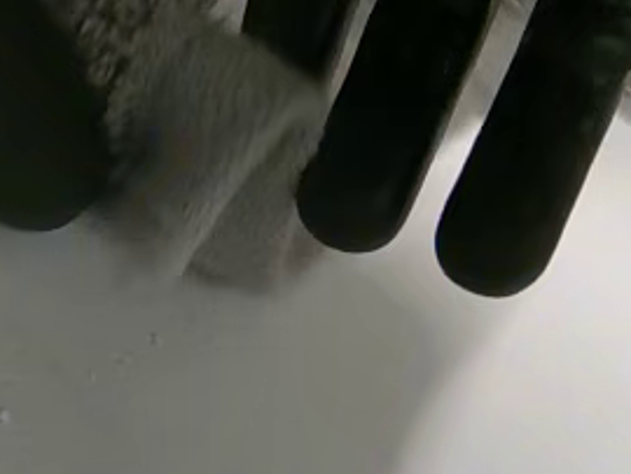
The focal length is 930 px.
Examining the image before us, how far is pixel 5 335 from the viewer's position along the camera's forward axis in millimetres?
117

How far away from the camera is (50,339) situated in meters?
0.121

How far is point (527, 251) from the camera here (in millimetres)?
125

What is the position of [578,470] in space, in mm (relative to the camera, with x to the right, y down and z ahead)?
(44, 40, 162)

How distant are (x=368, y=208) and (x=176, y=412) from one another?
0.039m

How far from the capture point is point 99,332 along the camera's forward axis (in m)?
0.126

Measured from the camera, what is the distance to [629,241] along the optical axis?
0.785 feet

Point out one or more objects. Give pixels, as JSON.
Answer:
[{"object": "towel", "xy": [197, 136]}]

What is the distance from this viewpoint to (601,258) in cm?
22.3

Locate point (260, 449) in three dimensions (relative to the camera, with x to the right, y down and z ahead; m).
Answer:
(-0.008, 0.030, 0.127)

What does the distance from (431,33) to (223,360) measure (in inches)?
2.19

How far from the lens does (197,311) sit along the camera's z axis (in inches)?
5.51

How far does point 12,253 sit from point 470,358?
8.4cm

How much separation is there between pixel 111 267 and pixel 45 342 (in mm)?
20

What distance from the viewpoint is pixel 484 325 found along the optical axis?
17.9 centimetres
